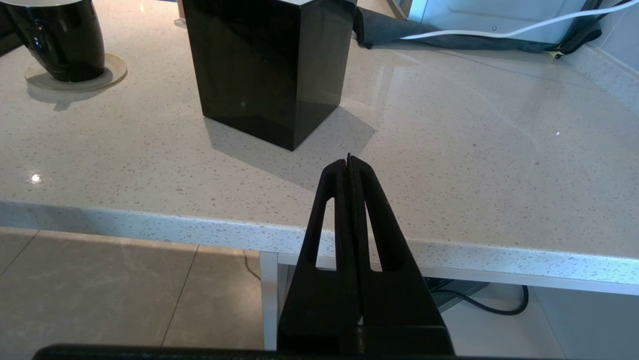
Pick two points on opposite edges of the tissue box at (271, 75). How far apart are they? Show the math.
Real span ≈ 17.0 cm
Edge pixels: (195, 75), (344, 75)
Span in pixels = 344 − 195 = 149 px
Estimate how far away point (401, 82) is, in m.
0.511
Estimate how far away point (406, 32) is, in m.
0.618
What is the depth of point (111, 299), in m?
1.059
